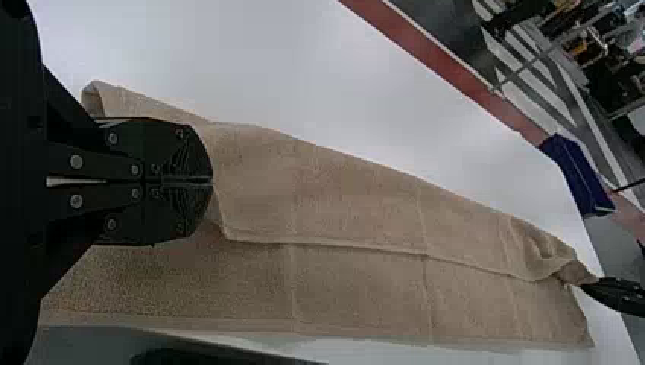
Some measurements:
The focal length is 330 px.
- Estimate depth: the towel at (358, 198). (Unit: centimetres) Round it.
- 40 cm
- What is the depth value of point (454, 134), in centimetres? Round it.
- 64 cm
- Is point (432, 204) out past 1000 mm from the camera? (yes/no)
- no
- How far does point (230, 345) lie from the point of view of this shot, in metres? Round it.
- 0.25 m
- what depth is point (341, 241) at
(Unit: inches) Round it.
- 14 in
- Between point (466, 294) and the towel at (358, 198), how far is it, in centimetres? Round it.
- 20 cm
